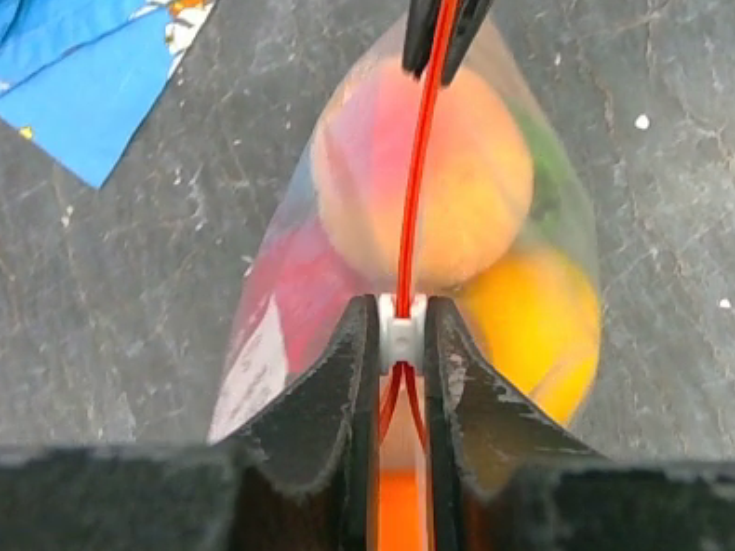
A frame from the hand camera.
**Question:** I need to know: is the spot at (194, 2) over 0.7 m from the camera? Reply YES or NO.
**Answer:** NO.

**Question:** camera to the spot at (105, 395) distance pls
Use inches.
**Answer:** 17.2 in.

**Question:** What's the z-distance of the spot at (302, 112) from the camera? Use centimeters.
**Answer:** 41.0 cm.

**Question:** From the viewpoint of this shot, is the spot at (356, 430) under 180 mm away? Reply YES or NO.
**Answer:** YES.

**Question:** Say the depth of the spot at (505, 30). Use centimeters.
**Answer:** 37.8 cm.

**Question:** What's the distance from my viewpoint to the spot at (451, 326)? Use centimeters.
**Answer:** 12.3 cm.

